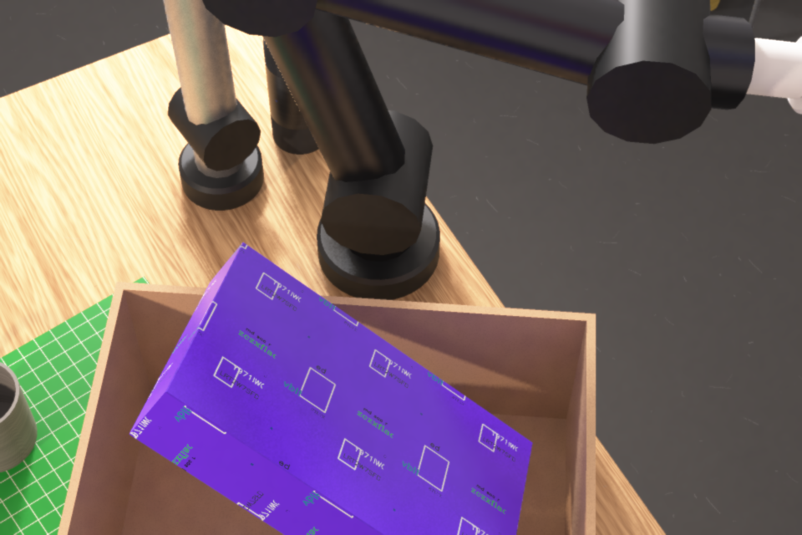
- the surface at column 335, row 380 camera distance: 42.1 inches
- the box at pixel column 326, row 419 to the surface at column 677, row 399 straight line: 52.3 inches
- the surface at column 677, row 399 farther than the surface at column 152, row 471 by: 39.1 inches
